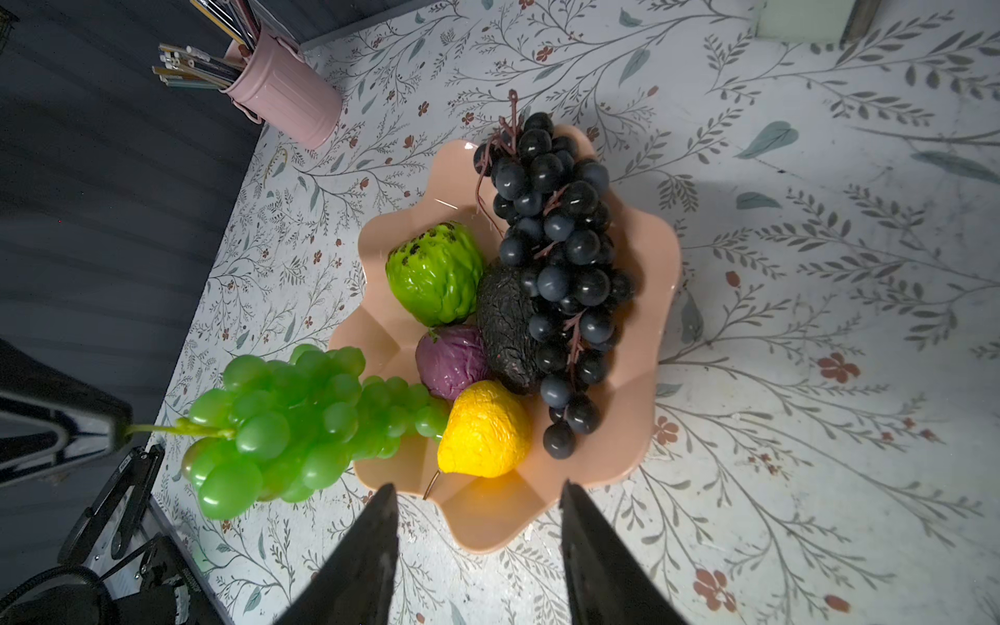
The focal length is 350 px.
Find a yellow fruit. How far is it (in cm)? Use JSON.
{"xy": [484, 446], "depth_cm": 19.9}
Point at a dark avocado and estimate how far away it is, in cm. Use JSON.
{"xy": [505, 311], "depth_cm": 22.3}
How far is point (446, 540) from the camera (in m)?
0.27
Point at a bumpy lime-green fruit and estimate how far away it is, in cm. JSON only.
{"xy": [435, 265], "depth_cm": 23.6}
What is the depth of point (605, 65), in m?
0.29
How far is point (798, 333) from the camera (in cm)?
19.3
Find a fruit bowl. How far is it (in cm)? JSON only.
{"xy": [487, 509], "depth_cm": 20.1}
